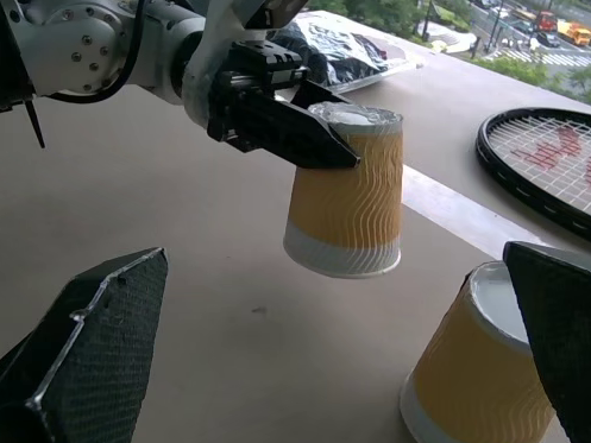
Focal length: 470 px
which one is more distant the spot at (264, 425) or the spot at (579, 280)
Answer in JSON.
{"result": "spot at (264, 425)"}
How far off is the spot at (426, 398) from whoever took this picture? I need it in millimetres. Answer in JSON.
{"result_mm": 221}
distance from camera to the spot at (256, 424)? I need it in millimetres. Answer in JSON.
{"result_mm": 232}
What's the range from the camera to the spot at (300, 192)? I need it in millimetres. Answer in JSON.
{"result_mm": 263}
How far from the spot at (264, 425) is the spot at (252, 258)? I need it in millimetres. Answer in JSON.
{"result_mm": 119}
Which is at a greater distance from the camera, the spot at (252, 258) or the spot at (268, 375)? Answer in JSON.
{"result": "spot at (252, 258)"}
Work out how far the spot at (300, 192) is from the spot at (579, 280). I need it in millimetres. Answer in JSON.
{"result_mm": 193}
